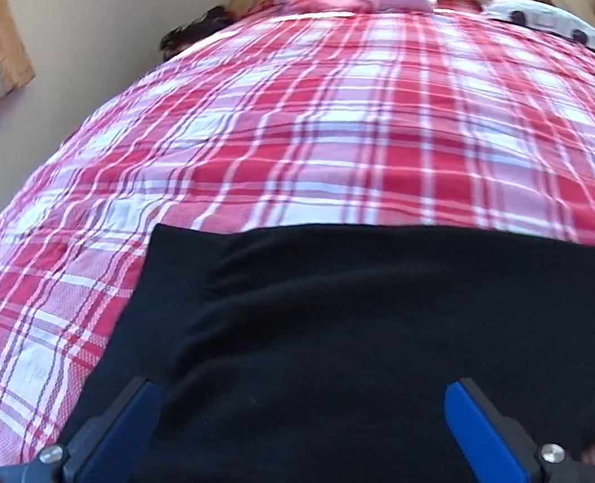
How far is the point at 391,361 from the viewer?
0.513 feet

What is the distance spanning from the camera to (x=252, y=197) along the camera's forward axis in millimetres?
268

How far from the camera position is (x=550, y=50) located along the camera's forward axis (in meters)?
0.63

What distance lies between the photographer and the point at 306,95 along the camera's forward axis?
391 millimetres

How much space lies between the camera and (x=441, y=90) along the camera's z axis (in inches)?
14.67

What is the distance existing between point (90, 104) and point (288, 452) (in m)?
1.63

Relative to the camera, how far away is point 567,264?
18.0cm

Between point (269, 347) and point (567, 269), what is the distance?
198 millimetres

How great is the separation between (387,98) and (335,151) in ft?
0.41

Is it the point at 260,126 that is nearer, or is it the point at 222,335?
the point at 222,335

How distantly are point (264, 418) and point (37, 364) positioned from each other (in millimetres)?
174

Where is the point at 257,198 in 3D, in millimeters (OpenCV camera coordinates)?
(-31, -34, 267)

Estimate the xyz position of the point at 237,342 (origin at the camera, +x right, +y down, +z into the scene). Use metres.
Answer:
(-0.031, 0.051, 0.169)

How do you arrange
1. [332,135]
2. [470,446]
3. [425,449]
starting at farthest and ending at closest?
[332,135]
[425,449]
[470,446]

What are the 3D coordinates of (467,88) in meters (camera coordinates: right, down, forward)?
(0.221, -0.209, 0.385)

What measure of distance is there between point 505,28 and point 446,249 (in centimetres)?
105.4

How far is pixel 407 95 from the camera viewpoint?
0.36m

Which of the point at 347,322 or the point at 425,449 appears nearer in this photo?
the point at 425,449

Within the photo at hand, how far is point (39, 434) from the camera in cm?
14.5

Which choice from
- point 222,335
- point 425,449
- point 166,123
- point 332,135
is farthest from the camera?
point 166,123

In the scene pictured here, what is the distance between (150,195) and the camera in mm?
290

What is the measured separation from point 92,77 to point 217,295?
1585 millimetres
